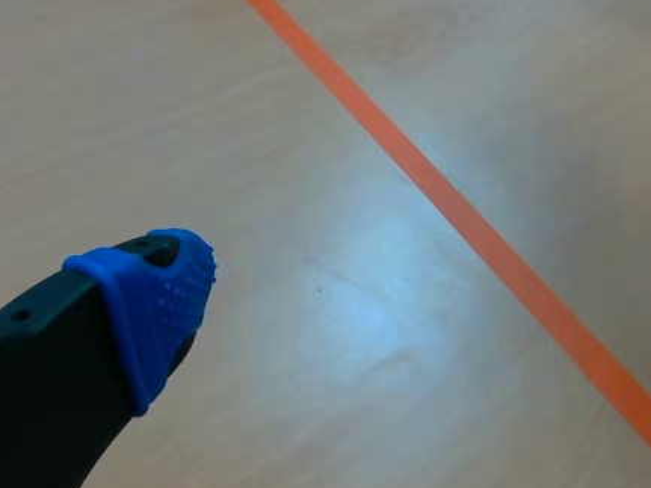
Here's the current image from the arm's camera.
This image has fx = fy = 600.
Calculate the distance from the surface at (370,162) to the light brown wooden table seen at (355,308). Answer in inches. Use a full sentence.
The distance separating the surface at (370,162) and the light brown wooden table seen at (355,308) is roughly 4.2 in.
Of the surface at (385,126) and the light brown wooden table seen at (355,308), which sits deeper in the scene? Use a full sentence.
Seen from the camera, of the surface at (385,126) and the light brown wooden table seen at (355,308) the further one is the surface at (385,126).
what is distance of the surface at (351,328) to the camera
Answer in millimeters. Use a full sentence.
The distance between the lens and the surface at (351,328) is 324 mm.
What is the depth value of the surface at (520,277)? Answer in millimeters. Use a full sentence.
The z-distance from the camera to the surface at (520,277) is 334 mm.
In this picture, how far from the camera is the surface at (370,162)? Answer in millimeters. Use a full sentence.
The depth of the surface at (370,162) is 389 mm.
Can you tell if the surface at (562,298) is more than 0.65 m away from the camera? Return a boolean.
false
